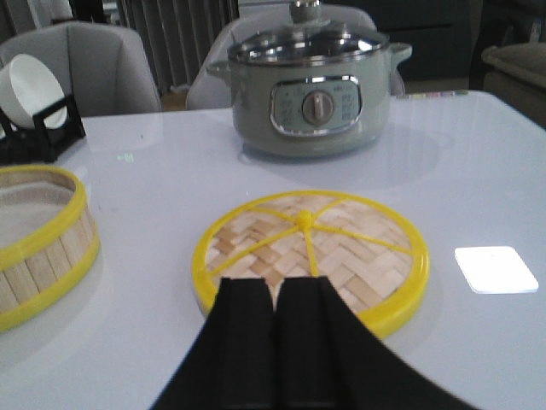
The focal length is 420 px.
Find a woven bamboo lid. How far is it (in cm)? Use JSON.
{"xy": [342, 237], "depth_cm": 38.0}
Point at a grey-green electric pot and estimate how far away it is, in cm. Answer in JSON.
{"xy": [310, 80], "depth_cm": 53.7}
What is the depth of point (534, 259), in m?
0.39
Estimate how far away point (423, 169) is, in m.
0.57
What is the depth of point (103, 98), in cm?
100.0
